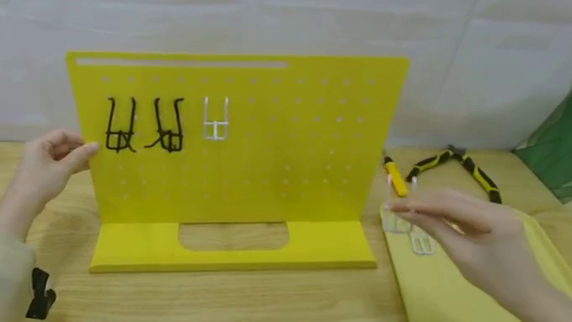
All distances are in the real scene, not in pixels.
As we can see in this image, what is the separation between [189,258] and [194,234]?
0.133 ft

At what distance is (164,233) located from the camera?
1.766ft

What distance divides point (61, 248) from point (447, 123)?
0.63 m

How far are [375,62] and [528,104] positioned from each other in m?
0.37

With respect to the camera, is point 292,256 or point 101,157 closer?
point 101,157

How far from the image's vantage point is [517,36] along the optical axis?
24.90 inches

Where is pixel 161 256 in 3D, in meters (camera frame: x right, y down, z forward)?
(-0.157, 0.133, 0.509)

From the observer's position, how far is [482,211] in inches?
13.44

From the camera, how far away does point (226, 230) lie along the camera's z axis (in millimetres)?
561

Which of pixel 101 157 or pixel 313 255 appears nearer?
pixel 101 157

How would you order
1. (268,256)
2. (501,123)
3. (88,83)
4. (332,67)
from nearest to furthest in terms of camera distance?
(88,83) < (332,67) < (268,256) < (501,123)

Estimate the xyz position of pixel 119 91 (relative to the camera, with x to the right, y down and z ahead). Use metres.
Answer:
(-0.179, -0.082, 0.419)

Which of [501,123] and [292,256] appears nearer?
[292,256]

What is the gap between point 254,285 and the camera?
50.3 cm

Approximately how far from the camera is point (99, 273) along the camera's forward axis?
1.562 feet

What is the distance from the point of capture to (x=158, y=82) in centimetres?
42.3

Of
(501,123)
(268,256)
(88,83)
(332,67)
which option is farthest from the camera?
(501,123)

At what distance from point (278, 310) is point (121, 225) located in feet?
0.78

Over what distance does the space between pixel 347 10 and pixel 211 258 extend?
417 mm

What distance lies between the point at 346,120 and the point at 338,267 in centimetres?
20.7

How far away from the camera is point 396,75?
47.8 cm

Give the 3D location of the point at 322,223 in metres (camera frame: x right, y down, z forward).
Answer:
(0.050, 0.096, 0.594)

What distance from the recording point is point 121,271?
1.590 feet
